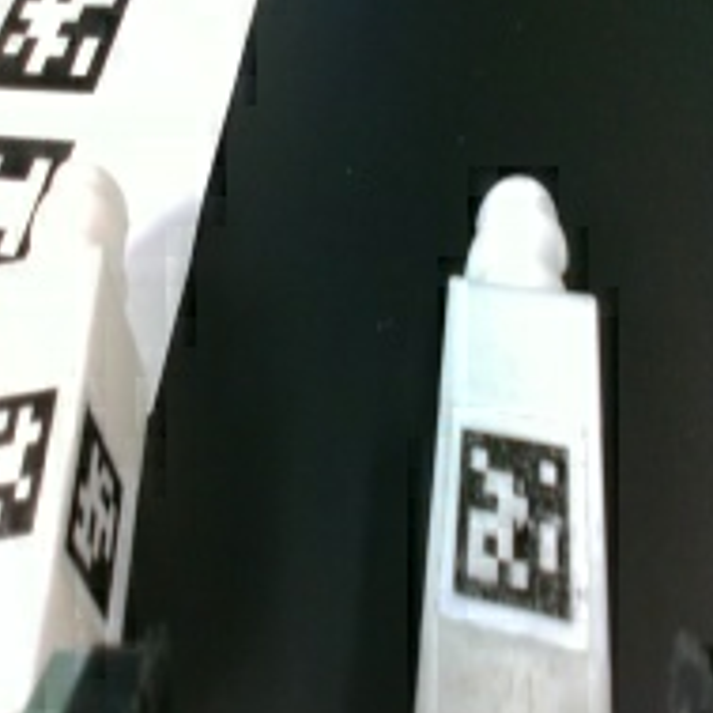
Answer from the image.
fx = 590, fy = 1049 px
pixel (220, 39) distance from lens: 0.223m
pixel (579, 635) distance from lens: 0.098m
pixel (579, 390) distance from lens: 0.116m
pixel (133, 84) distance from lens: 0.217m
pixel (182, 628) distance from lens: 0.138m
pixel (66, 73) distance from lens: 0.222m
